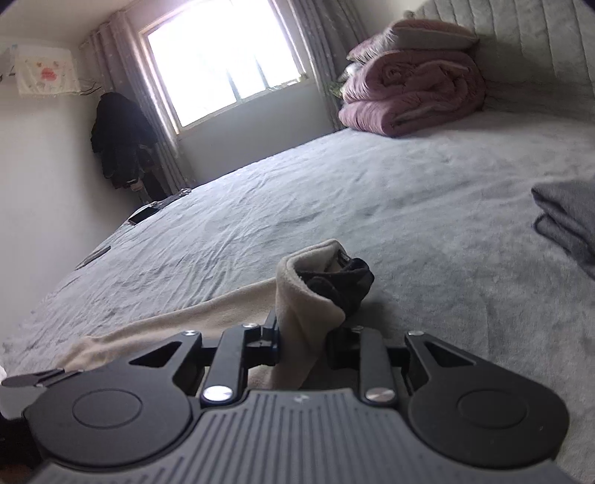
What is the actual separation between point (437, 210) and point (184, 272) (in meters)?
0.41

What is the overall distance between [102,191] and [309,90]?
6.982 ft

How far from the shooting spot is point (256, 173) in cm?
110.7

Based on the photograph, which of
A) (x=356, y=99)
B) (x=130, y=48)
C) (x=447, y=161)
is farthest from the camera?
(x=130, y=48)

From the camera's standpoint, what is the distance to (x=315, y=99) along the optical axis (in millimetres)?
2295

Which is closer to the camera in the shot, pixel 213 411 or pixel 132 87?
pixel 213 411

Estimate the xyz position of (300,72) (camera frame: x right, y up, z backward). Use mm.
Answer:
(10, 1667, -2260)

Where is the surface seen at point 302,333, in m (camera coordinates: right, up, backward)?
(0.001, -0.034, -0.106)

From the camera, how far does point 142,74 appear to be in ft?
6.44

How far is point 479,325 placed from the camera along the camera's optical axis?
0.17 meters

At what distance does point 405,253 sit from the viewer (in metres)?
0.28

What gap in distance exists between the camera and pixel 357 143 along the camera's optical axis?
0.96 metres

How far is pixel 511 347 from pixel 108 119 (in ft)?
9.62

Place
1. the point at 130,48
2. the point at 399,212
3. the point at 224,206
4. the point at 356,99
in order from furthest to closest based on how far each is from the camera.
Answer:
the point at 130,48
the point at 356,99
the point at 224,206
the point at 399,212

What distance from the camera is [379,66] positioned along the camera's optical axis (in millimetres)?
818

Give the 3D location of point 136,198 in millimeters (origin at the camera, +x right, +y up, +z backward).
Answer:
(-1676, 499, -2470)

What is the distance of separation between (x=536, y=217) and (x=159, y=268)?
0.64 m

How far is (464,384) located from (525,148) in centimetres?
59.0

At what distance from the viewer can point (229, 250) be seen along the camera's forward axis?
0.47 m

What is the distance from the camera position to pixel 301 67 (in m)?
2.23

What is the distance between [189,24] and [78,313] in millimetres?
2953

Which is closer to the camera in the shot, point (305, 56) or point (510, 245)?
point (510, 245)
